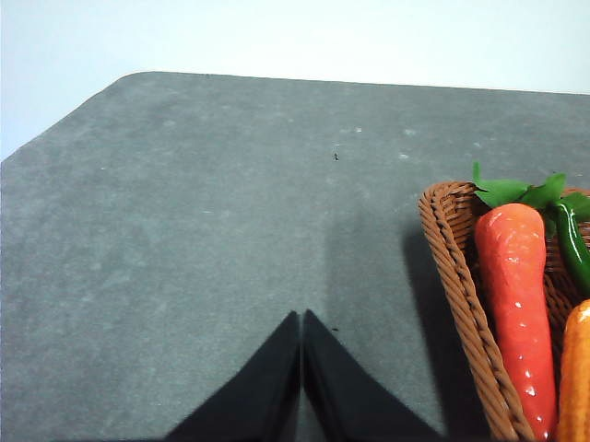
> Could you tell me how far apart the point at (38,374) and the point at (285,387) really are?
22.1 centimeters
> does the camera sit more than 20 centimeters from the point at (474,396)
yes
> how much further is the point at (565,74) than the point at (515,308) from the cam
47.6 centimeters
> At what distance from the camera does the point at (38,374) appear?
23.9 centimeters
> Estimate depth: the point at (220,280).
30.9 centimeters
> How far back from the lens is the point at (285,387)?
8.5 centimeters
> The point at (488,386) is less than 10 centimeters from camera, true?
no
